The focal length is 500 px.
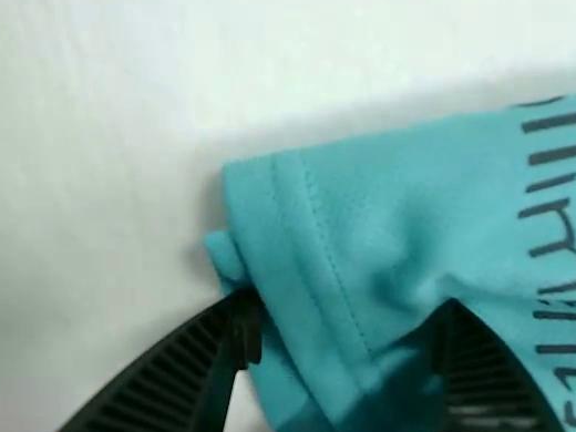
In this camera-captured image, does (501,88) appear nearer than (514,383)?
No

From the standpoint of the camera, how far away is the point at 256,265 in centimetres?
11.7

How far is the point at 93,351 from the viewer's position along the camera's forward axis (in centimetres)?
13.1

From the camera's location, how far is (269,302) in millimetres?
120

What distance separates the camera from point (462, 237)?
11.4 centimetres

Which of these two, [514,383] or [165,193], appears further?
[165,193]

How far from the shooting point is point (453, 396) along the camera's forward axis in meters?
0.090

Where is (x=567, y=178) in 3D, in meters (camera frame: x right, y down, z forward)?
(0.062, -0.008, 0.113)

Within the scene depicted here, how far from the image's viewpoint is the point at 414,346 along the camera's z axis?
4.84 inches

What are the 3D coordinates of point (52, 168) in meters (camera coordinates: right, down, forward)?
(-0.056, -0.011, 0.119)

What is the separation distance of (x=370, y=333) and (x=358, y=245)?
0.024 meters

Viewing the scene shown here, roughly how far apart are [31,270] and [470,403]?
0.346 ft

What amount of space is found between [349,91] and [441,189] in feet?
0.100

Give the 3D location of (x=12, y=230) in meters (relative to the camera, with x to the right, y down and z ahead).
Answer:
(-0.068, 0.004, 0.123)

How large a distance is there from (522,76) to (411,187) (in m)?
0.036

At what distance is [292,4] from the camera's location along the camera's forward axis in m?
0.111

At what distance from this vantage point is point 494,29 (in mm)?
113

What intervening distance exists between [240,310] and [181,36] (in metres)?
0.063

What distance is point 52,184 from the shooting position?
0.120 metres

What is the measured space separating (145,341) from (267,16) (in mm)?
85
